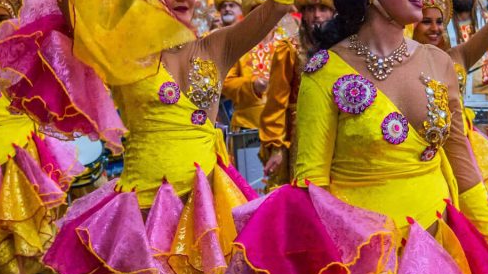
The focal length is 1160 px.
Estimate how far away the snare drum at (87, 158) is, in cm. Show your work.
Endpoints: (85, 136), (84, 185)
Real size ≈ 31.7 cm
Size in the image = sqrt((85 - 84)^2 + (185 - 136)^2) = 49 px
Depth = focal length * real size / size in the image = 1160 * 31.7 / 49 = 750.4 cm
